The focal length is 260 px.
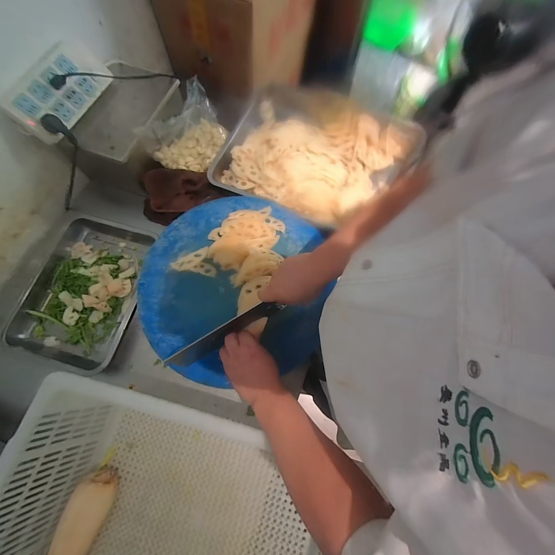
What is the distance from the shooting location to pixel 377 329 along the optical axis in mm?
262

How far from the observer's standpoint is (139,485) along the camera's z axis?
505 mm

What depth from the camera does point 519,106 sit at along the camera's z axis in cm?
87.9

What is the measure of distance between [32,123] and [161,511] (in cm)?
81.6

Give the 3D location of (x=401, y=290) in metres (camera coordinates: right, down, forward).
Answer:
(0.120, 0.013, 0.247)

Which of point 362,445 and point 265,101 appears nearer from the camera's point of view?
point 362,445

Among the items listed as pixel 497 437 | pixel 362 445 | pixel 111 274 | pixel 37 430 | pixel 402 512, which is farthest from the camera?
pixel 111 274

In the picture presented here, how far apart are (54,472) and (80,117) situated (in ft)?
2.35

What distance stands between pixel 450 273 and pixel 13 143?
846mm

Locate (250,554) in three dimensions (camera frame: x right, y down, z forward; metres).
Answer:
(-0.049, 0.514, 0.477)

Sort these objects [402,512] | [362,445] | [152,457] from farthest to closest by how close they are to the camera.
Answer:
[152,457] → [362,445] → [402,512]

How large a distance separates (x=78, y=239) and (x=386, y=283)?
742 mm

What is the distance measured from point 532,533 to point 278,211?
57.8cm

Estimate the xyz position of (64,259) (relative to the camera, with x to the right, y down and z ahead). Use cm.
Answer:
(-54.0, -4.6, 65.1)

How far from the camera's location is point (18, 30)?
0.55 meters

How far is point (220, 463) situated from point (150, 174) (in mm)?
687

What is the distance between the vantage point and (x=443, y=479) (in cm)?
16.6

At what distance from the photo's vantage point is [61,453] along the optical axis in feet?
1.47

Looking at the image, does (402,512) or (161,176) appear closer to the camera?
(402,512)

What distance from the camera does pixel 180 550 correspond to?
47.2 centimetres

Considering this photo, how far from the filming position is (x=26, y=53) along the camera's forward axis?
0.58 meters

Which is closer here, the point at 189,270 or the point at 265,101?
the point at 189,270

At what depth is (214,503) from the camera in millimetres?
494
